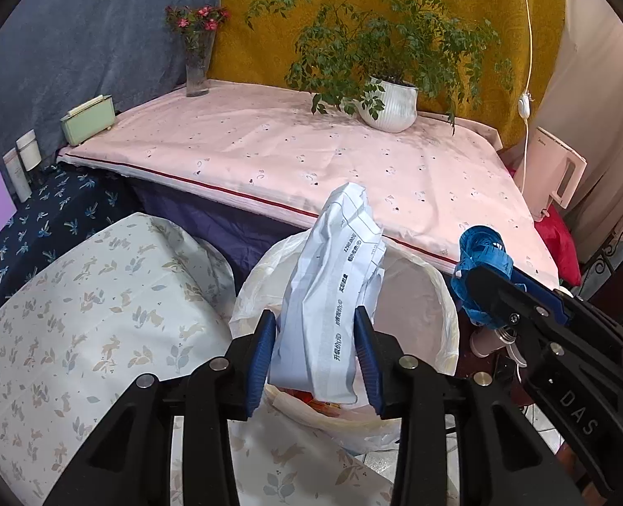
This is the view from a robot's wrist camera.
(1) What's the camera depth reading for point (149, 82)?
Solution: That's 0.736m.
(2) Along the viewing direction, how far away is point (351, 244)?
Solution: The depth is 0.131m.
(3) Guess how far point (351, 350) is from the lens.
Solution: Its depth is about 0.107m.
